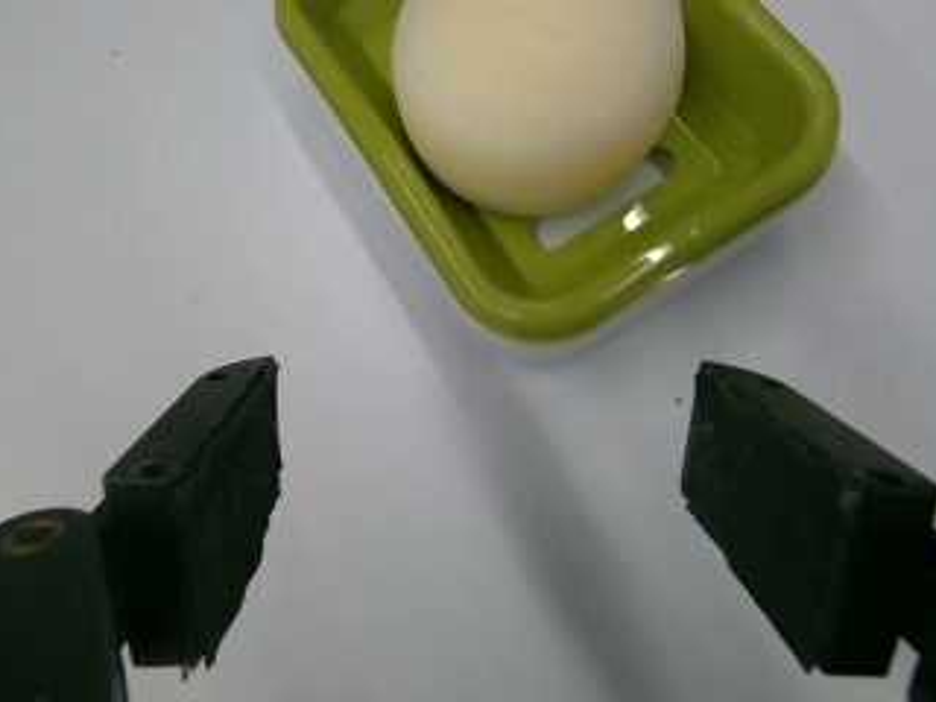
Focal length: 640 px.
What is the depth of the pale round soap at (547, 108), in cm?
14.1
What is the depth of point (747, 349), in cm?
15.7
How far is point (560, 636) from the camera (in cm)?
15.1
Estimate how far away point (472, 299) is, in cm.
13.8
